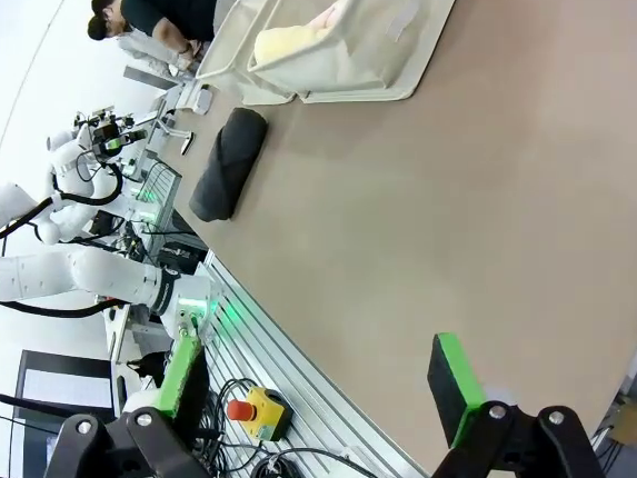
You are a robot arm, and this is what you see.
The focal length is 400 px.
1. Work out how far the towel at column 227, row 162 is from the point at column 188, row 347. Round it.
Roughly 63 cm
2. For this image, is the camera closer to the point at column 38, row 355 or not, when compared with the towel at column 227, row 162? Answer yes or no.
No
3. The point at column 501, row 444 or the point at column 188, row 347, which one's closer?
The point at column 501, row 444
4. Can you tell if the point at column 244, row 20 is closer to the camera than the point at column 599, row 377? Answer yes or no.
No
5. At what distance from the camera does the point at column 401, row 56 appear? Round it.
Roughly 42 cm
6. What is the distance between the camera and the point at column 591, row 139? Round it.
Roughly 26 cm
